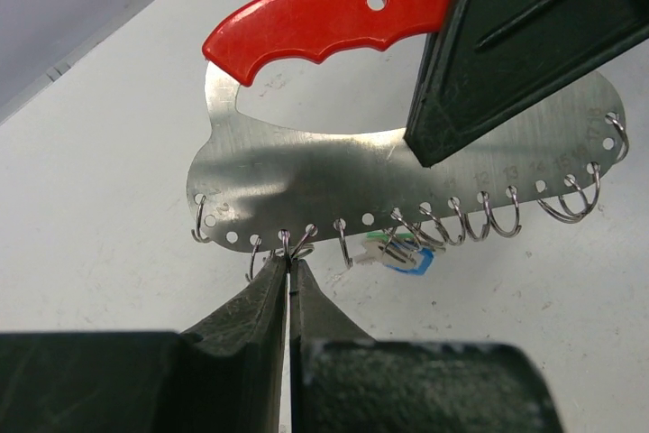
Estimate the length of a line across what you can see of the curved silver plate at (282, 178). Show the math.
Actual span ≈ 14.0 cm
Opposite edges: (195, 156), (610, 166)
Span in pixels = √((610 − 195)² + (166 − 156)²) = 415 px
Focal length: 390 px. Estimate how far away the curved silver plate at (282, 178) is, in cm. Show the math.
Depth = focal length × actual span ÷ span in pixels = 390 × 14.0 ÷ 415 = 13.2 cm
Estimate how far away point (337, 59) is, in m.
0.42
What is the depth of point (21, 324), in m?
0.38
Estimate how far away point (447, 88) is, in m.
0.12
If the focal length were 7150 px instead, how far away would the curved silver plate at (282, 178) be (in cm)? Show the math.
Depth = focal length × actual span ÷ span in pixels = 7150 × 14.0 ÷ 415 = 241.2 cm
